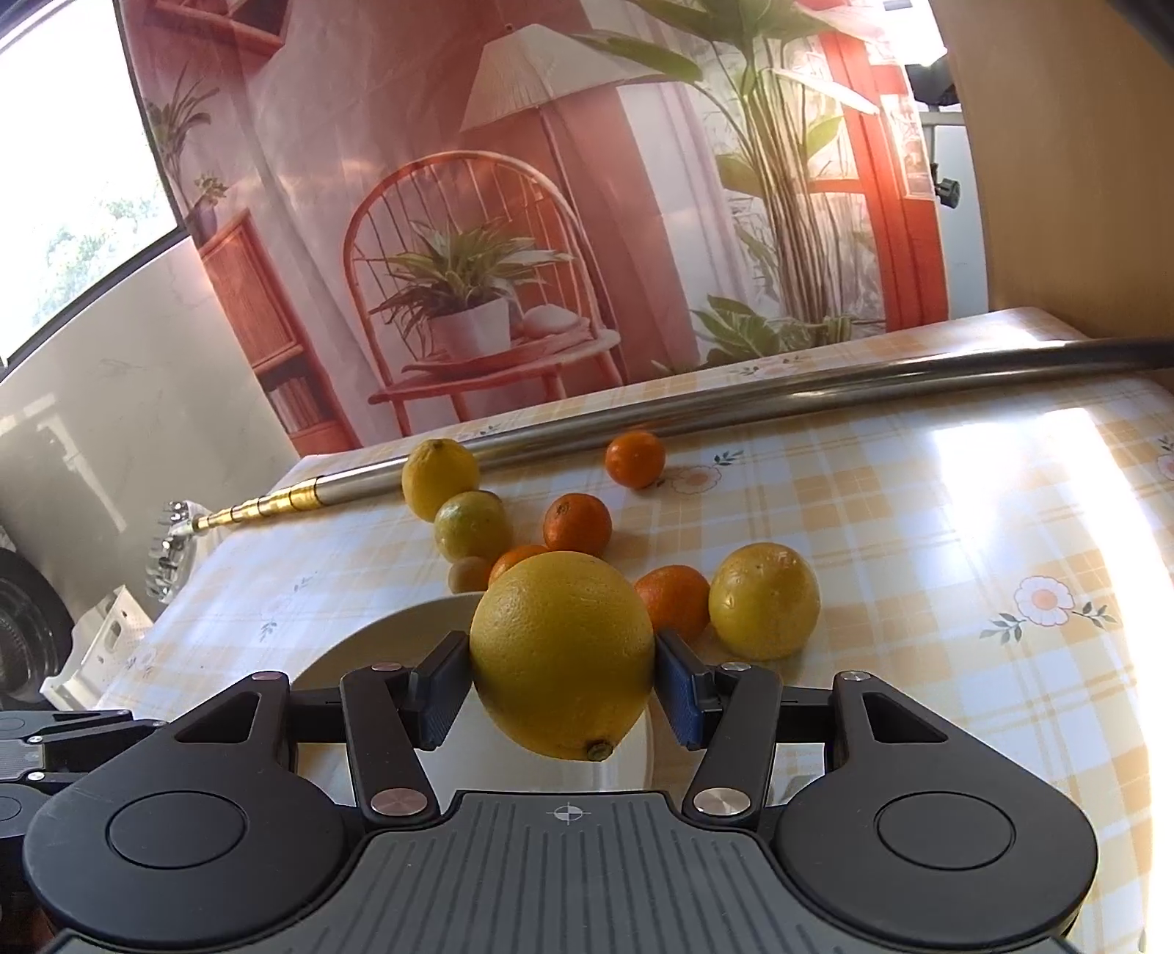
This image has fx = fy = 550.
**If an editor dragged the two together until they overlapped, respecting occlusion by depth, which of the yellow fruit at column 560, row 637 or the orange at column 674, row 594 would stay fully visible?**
the yellow fruit

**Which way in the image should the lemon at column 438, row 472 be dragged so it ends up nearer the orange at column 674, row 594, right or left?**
right

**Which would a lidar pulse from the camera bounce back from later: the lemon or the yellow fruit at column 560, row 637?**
the lemon

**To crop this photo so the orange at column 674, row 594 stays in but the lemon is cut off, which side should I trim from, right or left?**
left

